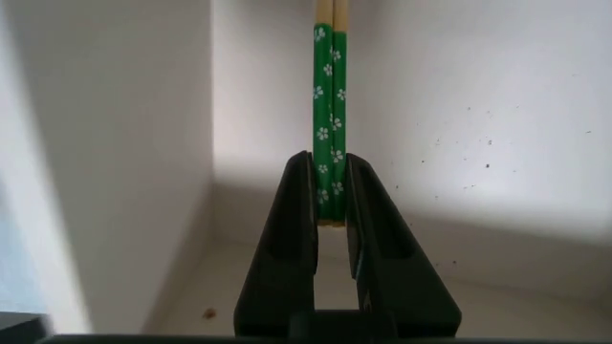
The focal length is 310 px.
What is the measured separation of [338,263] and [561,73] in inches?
7.51

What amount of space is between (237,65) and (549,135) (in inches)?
7.91

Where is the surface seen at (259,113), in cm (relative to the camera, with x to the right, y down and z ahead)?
(-3.1, -4.0, 21.5)

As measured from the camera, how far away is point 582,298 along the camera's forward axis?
0.238 m

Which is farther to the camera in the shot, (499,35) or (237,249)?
(237,249)

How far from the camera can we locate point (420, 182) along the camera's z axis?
0.723 feet

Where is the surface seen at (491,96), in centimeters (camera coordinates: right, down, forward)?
(11.2, -4.5, 18.4)

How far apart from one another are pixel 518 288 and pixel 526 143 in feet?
0.416

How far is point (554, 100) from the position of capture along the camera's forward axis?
180 mm

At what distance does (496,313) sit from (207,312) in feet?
0.673

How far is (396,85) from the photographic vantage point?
0.191 metres

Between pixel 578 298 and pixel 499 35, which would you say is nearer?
pixel 499 35

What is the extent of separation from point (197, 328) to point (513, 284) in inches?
9.44

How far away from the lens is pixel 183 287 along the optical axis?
0.689ft

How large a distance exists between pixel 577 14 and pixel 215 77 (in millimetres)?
207

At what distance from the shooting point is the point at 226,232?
0.262m

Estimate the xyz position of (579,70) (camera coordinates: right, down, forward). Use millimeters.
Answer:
(153, -56, 170)

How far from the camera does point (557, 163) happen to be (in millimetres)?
197

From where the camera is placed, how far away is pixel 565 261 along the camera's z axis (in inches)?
8.91

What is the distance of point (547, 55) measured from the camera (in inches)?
6.67
